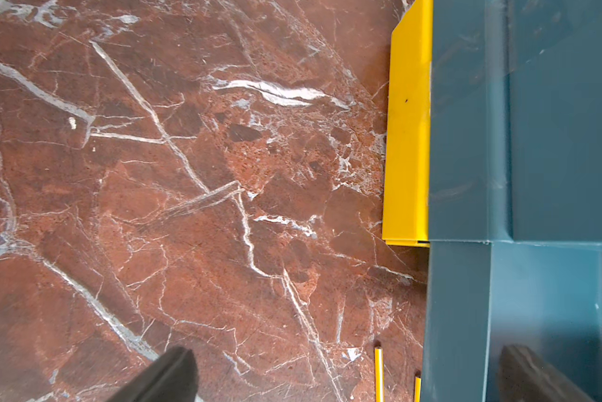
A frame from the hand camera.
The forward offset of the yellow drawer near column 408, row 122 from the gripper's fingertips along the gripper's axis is 0.200 metres.
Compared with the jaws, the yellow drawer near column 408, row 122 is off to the right.
